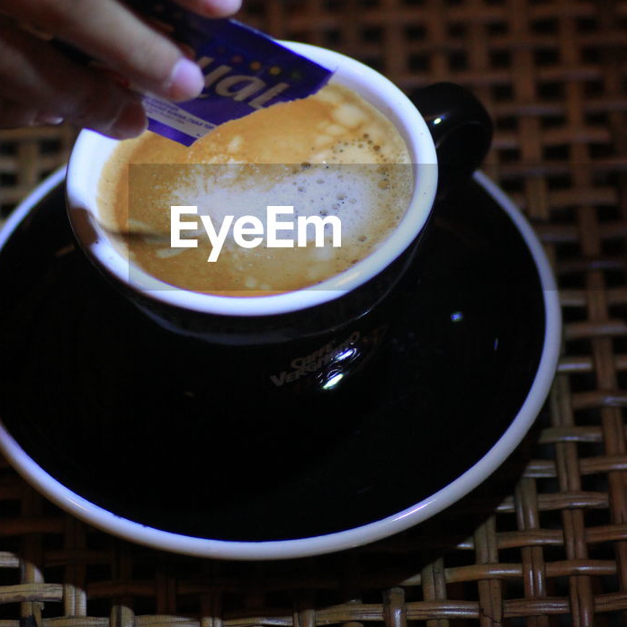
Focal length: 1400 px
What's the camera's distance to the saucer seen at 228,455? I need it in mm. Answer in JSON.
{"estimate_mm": 358}
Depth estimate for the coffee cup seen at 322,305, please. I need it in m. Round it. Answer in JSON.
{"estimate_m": 0.32}
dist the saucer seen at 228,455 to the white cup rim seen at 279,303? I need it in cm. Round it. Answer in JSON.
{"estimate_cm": 6}
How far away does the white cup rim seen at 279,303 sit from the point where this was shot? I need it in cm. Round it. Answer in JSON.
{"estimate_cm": 32}
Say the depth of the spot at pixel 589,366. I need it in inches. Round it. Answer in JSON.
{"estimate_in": 15}
